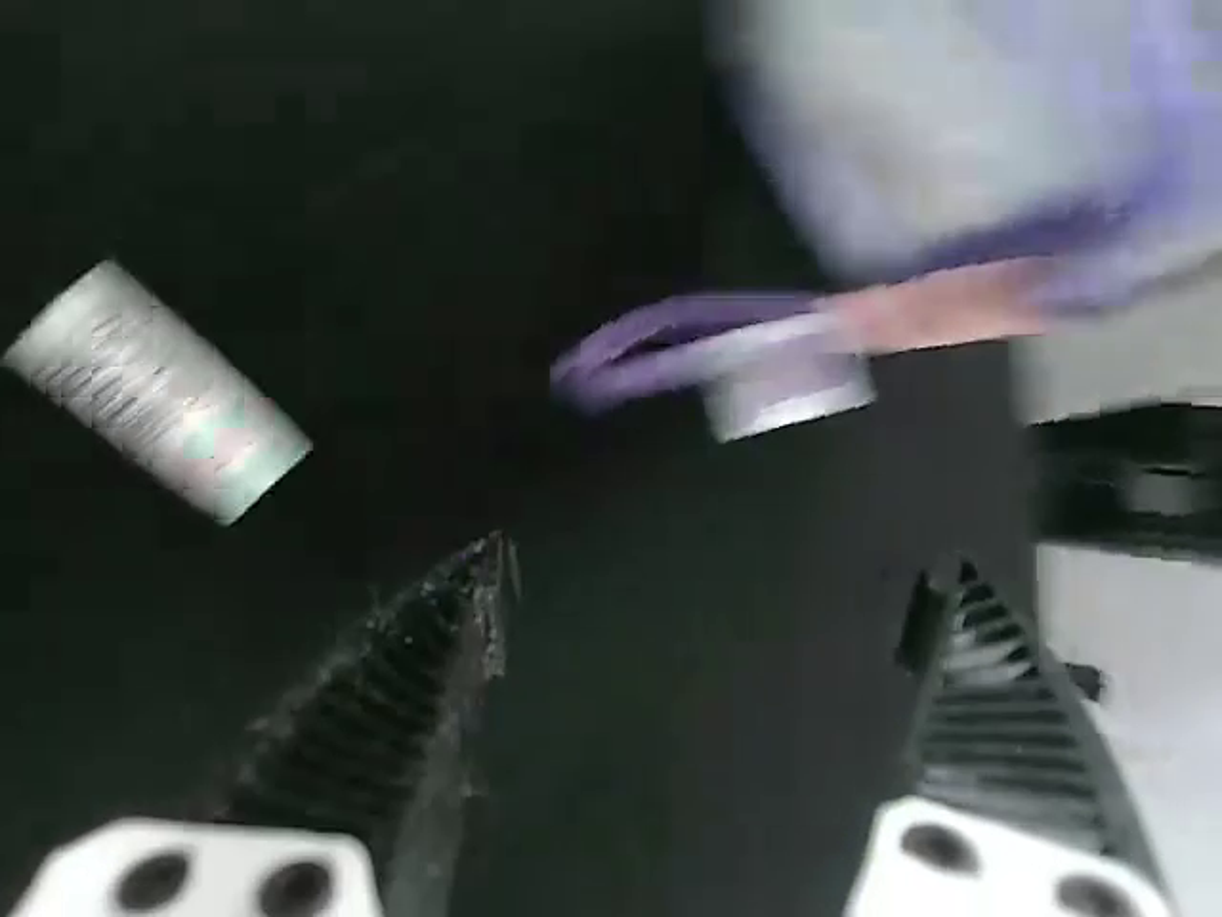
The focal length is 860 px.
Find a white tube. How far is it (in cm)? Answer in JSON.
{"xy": [159, 392], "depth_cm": 21.3}
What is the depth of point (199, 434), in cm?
21.8
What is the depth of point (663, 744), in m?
0.303
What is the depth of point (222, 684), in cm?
22.1
